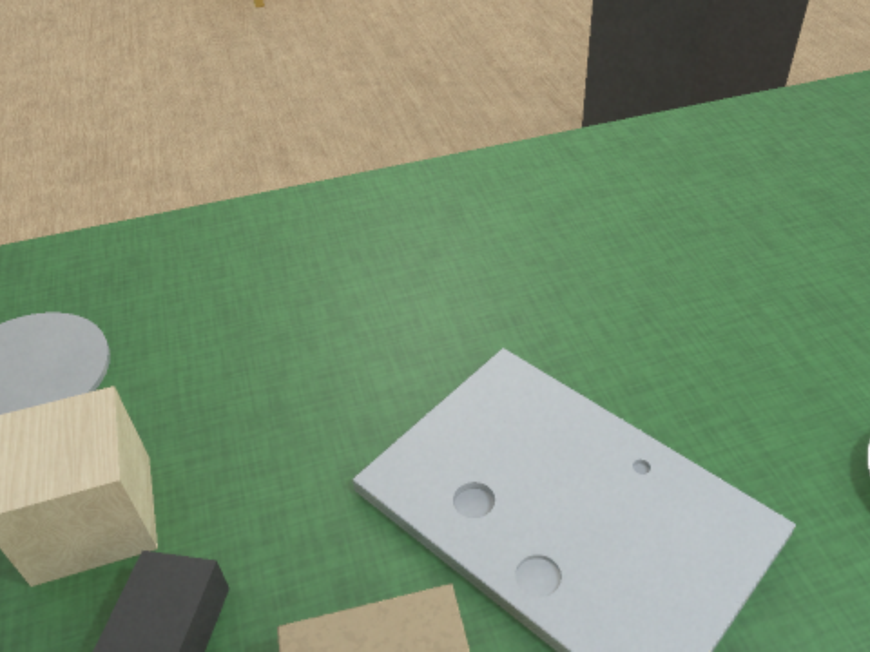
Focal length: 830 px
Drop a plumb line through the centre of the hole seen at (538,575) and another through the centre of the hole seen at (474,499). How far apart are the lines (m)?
0.05 metres
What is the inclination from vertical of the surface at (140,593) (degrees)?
90°
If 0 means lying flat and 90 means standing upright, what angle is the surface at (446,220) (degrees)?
0°
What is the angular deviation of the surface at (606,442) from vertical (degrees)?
90°
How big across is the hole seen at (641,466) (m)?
0.01 metres
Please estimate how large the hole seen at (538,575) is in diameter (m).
0.02 metres
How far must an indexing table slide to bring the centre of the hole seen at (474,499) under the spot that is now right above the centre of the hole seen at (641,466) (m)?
0.09 metres
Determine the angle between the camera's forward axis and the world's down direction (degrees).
45°
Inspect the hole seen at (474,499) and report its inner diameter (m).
0.02 metres
